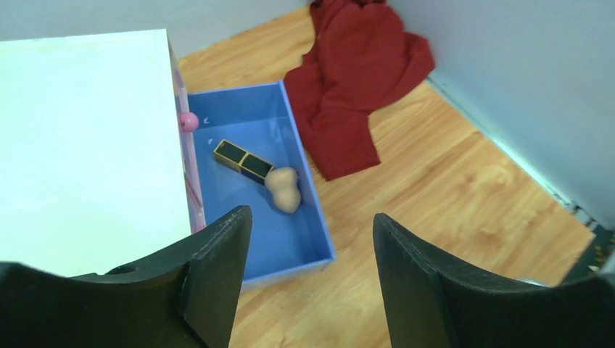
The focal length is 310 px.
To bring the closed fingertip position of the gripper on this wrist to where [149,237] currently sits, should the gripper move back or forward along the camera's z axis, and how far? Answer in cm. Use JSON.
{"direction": "forward", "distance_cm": 5.4}

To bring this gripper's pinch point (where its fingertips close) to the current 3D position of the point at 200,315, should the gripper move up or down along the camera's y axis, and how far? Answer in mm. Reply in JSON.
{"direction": "down", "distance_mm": 18}

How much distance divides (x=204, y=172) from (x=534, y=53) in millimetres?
571

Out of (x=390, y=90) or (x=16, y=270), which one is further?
(x=390, y=90)

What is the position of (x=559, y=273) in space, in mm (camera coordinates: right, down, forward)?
(386, 151, 485)

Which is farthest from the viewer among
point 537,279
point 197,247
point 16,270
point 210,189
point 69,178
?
point 537,279

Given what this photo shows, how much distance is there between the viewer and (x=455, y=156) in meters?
0.558

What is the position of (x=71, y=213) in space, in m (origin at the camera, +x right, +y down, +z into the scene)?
(-0.159, 0.024, 0.204)

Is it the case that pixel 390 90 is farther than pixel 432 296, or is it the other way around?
pixel 390 90

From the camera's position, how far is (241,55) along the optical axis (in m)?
0.599

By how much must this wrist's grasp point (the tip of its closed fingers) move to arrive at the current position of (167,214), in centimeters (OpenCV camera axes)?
(-9.8, 0.6, 6.2)

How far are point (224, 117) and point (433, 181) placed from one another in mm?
352

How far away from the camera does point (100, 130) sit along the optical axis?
0.232 metres

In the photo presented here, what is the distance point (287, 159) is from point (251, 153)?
52mm

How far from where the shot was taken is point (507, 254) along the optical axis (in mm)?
489

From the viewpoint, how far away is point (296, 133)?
0.351m

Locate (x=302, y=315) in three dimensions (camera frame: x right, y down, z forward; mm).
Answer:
(-14, 184, 415)

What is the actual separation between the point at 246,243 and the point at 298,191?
0.767 feet

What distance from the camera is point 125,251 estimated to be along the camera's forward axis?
0.649 ft

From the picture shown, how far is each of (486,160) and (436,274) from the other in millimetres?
566

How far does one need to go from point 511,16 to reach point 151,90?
0.578 m

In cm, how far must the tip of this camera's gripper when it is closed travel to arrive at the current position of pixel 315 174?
35.9

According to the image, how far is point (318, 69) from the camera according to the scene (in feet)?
1.892

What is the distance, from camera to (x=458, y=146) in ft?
1.867

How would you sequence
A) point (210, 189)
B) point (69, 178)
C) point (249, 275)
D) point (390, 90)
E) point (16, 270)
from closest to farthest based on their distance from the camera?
point (16, 270), point (69, 178), point (249, 275), point (210, 189), point (390, 90)

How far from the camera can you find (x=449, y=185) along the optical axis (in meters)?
0.530

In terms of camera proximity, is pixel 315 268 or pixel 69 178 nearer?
pixel 69 178
